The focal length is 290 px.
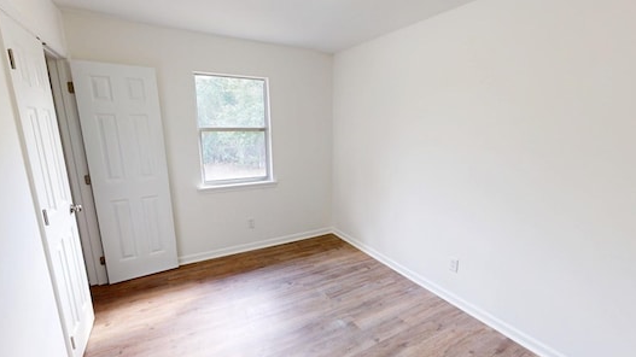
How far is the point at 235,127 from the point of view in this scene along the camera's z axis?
136 inches

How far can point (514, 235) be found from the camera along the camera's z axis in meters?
2.06

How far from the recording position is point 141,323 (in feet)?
7.53

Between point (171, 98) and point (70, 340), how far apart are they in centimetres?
220

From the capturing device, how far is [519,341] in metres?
2.03

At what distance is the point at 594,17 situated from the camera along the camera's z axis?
1.60 m

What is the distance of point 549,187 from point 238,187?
294cm

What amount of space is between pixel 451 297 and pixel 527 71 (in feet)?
6.15

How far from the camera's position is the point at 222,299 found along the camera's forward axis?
103 inches

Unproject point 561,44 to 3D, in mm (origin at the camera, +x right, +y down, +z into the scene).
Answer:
(1457, -800, 1741)

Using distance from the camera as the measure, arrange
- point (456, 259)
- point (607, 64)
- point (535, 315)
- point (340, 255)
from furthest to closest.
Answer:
point (340, 255) → point (456, 259) → point (535, 315) → point (607, 64)

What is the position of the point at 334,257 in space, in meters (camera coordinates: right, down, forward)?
(0.20, 0.95, 3.44)

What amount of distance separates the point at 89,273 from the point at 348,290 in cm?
248

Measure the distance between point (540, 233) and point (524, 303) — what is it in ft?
1.76

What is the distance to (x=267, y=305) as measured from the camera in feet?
8.25

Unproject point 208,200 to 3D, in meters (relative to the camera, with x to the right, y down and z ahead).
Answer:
(-1.26, 0.26, 3.35)

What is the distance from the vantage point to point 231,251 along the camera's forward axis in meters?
3.54

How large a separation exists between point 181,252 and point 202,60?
2.10 metres

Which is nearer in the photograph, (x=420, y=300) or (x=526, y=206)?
(x=526, y=206)

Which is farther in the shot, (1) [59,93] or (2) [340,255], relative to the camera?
(2) [340,255]

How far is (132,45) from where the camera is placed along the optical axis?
9.14 feet

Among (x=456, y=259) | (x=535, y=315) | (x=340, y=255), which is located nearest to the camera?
(x=535, y=315)
